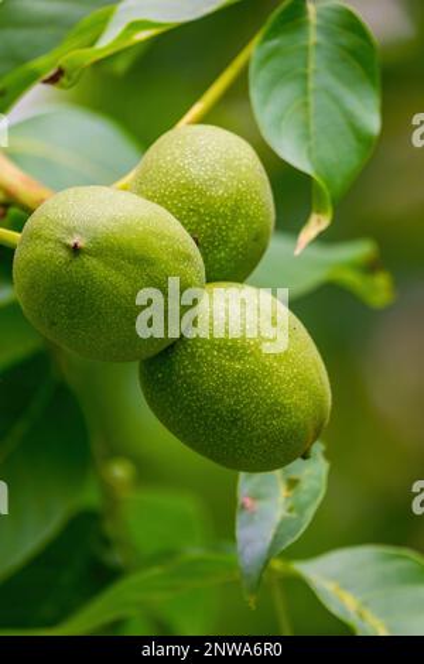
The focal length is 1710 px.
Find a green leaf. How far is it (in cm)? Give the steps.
Pixel: (150, 591)
Edges: (47, 632), (232, 557)
Apparent size = √((232 - 47)² + (632 - 557)²) = 200 px
Real size ≈ 5.8 cm
Depth = focal length × real size / apparent size = 1710 × 5.8 / 200 = 49.6 cm
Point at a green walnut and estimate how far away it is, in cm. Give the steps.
Pixel: (101, 270)
Edges: (24, 311), (181, 226)
Apparent size = √((181 - 24)² + (311 - 226)²) = 179 px
Real size ≈ 4.1 cm
Depth = focal length × real size / apparent size = 1710 × 4.1 / 179 = 39.2 cm
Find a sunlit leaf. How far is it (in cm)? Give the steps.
Pixel: (276, 512)
Edges: (242, 575), (318, 442)
Apparent size = √((318 - 242)² + (575 - 442)²) = 153 px
Real size ≈ 4.0 cm
Depth = focal length × real size / apparent size = 1710 × 4.0 / 153 = 44.7 cm
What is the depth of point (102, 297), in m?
0.392
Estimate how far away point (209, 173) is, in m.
0.427
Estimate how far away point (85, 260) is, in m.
0.391
